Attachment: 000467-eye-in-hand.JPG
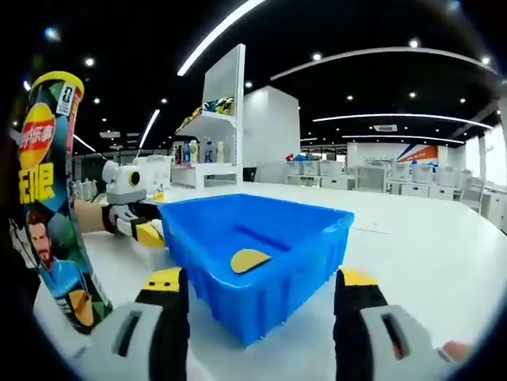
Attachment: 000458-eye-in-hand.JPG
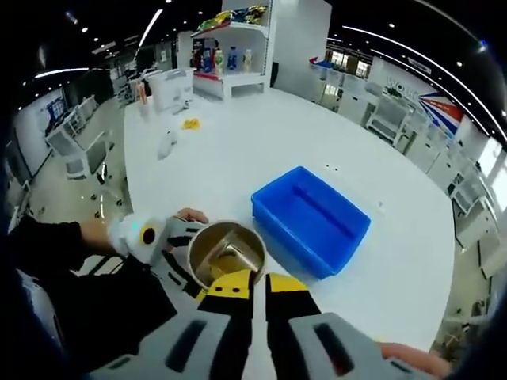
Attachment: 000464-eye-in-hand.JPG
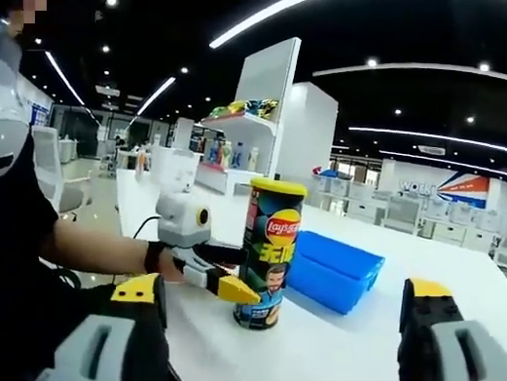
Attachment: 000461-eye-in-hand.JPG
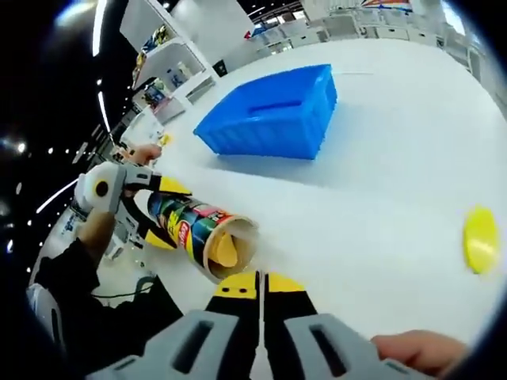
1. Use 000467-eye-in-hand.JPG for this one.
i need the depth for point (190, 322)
around 10.1 centimeters
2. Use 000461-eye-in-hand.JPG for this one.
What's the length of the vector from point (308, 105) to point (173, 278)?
around 29.8 centimeters
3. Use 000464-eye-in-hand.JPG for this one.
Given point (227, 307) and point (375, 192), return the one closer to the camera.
point (227, 307)
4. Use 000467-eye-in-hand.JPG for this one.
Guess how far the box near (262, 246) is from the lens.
around 25.7 centimeters
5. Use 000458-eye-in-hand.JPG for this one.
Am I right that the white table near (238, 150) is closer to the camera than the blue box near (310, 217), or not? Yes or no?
no
